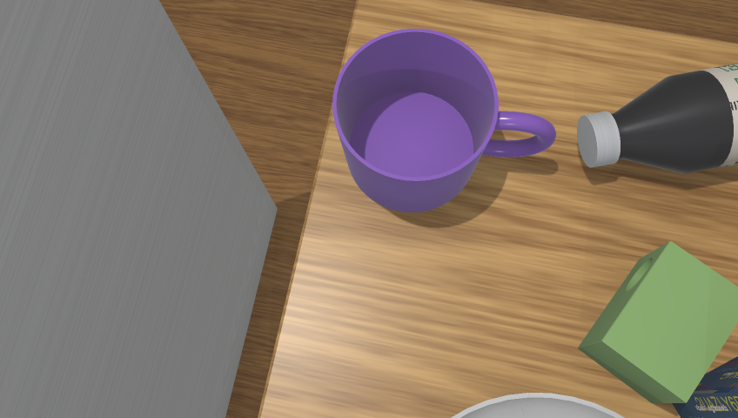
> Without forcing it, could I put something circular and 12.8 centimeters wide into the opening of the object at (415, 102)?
no
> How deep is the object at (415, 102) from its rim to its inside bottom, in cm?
6.6 centimeters
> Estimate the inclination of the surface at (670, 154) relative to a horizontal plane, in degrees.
65°
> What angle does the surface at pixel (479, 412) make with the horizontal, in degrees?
51°
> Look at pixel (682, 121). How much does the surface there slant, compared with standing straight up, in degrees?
62°
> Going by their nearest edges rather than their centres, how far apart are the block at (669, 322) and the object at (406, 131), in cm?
7.9 centimeters
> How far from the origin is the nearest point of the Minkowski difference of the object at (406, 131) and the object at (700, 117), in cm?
2.1 centimeters
